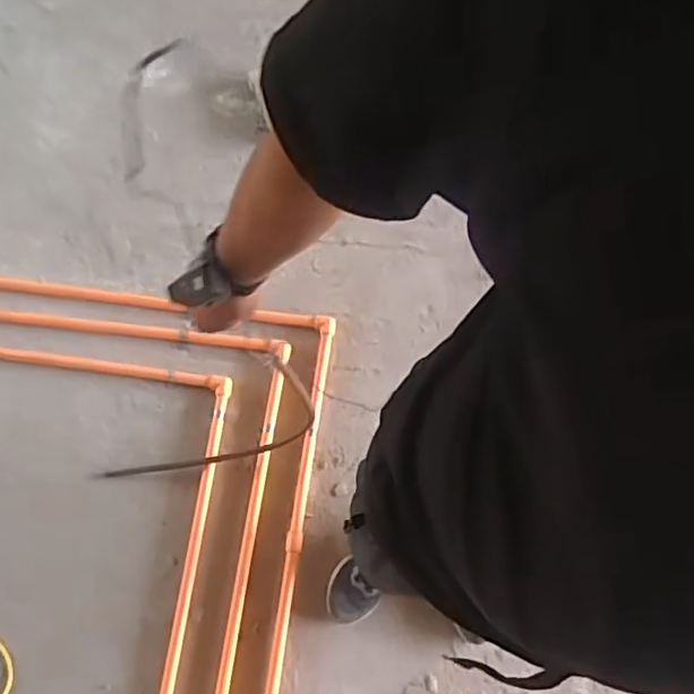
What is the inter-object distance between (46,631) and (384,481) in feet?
3.70

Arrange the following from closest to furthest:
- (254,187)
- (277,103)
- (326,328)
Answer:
(277,103), (254,187), (326,328)

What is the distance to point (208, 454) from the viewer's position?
1.49m

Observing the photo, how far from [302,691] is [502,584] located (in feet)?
3.44

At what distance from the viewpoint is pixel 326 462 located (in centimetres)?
152.6

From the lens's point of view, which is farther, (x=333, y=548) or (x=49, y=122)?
(x=49, y=122)

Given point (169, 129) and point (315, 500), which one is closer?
point (315, 500)

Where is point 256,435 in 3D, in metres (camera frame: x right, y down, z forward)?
(-0.210, 0.206, 1.513)

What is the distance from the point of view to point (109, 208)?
1.75m

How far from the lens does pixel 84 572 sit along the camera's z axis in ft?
4.53

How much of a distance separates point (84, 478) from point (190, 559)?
0.32 metres

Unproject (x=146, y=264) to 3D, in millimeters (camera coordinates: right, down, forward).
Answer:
(-511, -204, 1703)

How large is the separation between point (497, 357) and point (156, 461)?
120.7cm

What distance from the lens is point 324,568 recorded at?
140.9cm

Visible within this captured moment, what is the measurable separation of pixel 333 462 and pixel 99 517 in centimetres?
54.5

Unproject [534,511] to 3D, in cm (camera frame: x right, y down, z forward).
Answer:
(12.3, 11.0, 44.4)

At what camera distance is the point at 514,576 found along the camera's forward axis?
447 millimetres

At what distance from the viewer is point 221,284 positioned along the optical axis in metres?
0.61

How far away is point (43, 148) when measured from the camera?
183.3cm

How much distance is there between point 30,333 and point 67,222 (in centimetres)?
31.6

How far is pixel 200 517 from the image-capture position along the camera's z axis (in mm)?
1434

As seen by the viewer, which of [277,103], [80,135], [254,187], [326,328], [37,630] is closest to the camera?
[277,103]

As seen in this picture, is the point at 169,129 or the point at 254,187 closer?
the point at 254,187
